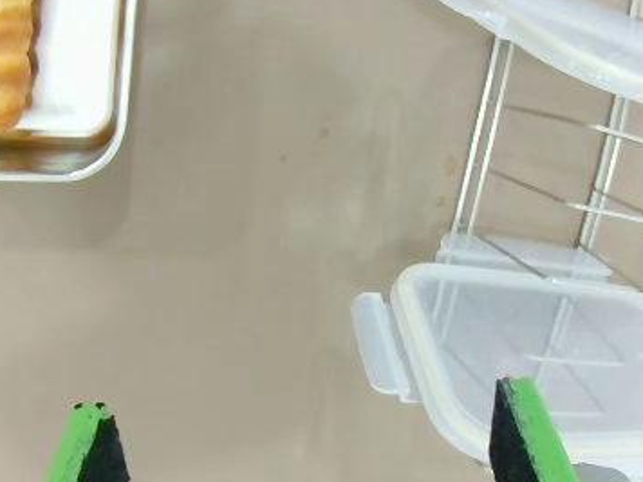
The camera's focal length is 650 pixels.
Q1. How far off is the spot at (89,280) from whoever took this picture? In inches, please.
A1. 14.2 inches

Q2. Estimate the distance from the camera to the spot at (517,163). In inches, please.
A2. 15.2 inches

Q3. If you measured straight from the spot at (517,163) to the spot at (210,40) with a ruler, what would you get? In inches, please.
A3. 7.6 inches

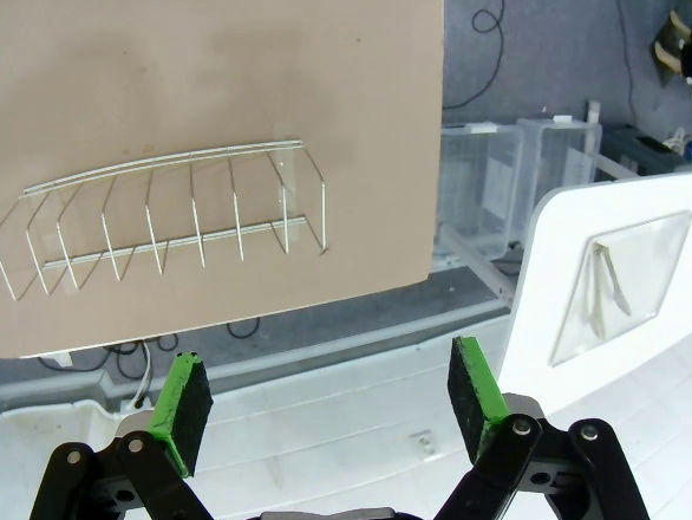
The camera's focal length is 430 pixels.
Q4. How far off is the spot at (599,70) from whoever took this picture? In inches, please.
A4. 58.3 inches

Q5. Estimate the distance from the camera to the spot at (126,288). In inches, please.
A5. 17.2 inches

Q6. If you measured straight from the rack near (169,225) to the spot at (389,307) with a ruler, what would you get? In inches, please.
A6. 56.6 inches

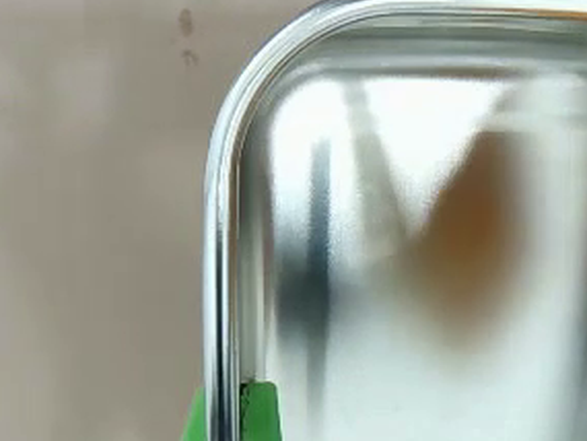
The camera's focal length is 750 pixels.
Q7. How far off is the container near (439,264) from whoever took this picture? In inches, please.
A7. 11.2 inches

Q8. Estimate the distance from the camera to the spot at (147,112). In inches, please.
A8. 11.5 inches

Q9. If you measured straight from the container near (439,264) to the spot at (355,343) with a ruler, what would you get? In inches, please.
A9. 1.8 inches

